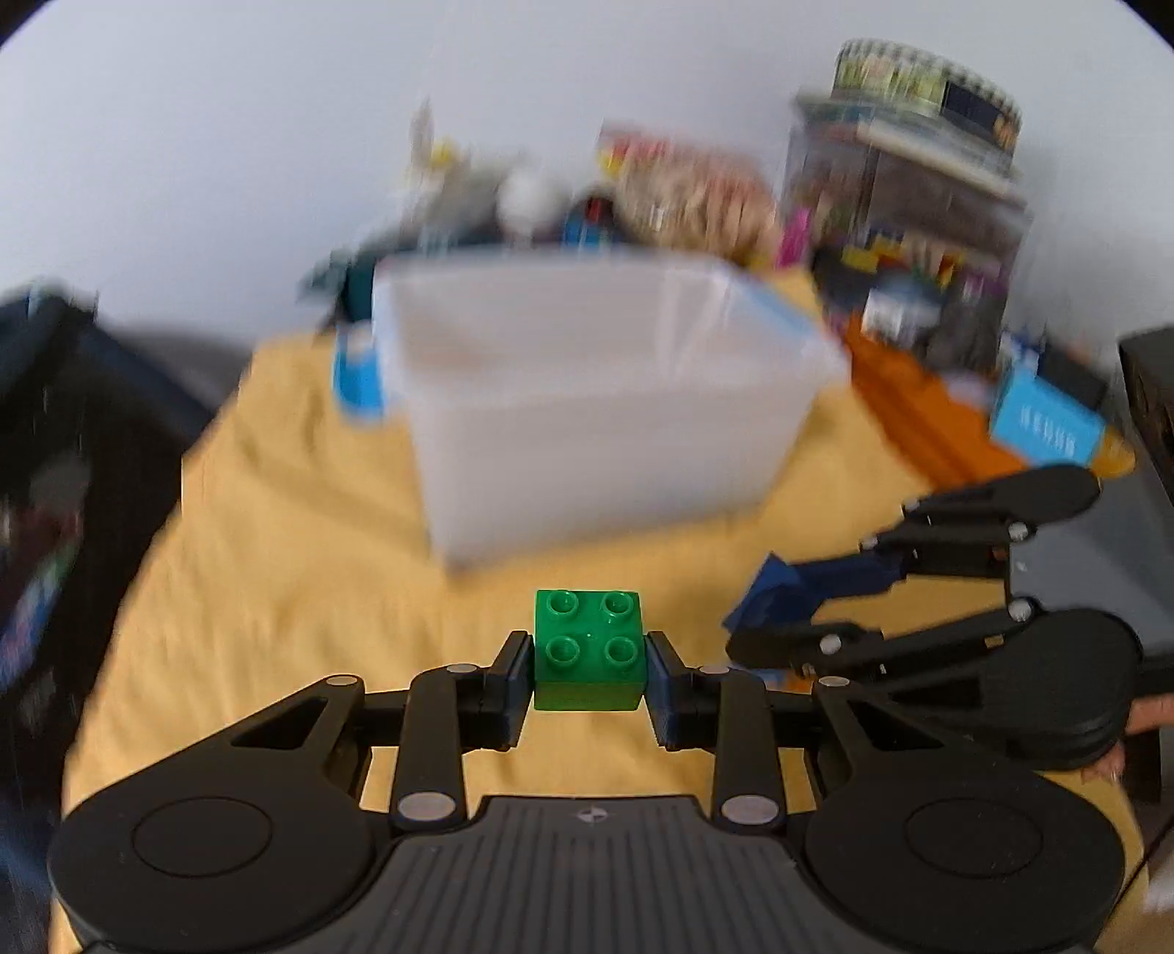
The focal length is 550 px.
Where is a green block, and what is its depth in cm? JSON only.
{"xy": [589, 648], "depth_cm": 13.3}
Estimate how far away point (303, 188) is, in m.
0.586
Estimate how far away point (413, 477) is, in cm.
34.9
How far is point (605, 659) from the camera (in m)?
0.129
